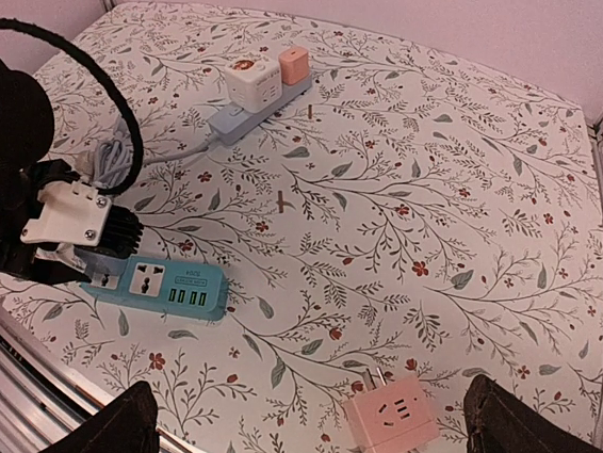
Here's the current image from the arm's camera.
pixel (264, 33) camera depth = 62 cm.
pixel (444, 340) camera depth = 34 cm.
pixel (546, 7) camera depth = 43 cm.
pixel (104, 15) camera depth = 72 cm.
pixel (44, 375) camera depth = 31 cm.
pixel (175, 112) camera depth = 51 cm.
